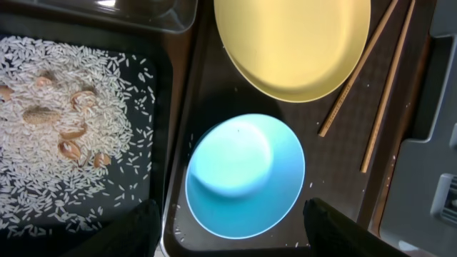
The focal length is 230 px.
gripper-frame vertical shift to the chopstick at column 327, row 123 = down by 4.9 centimeters
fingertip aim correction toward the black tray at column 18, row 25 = left by 15.7 centimeters, up by 6.6 centimeters
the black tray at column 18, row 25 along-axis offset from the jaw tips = 11.6 centimeters
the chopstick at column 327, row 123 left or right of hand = right
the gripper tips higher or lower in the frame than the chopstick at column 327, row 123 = lower
